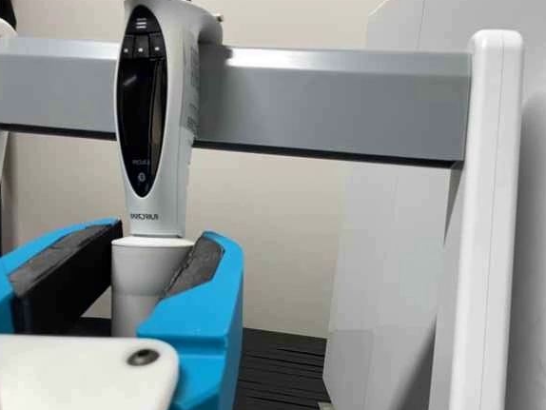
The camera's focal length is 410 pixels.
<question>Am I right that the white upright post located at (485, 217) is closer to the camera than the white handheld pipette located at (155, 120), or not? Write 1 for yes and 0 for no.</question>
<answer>0</answer>
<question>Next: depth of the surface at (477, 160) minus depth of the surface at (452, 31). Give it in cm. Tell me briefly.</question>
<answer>Around -11.1 centimetres, I think.</answer>
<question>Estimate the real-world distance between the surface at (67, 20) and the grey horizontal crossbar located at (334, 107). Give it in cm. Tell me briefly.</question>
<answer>93.1 centimetres or so.</answer>
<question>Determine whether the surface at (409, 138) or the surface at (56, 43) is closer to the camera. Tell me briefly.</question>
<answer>The surface at (409, 138) is closer to the camera.</answer>
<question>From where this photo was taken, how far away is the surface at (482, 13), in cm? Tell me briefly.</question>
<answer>It's roughly 25.3 centimetres from the lens.</answer>
